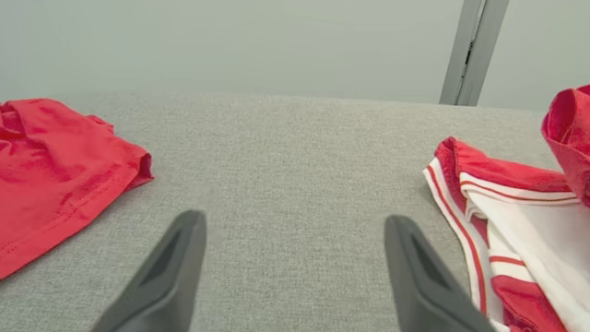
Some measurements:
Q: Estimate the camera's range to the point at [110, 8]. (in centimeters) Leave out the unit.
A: 82.0
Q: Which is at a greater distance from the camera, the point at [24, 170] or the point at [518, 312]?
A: point at [24, 170]
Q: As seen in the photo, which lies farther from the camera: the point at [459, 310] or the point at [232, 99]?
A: point at [232, 99]
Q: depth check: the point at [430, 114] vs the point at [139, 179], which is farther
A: point at [430, 114]
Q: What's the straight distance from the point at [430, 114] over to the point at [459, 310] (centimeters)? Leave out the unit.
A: 44.2
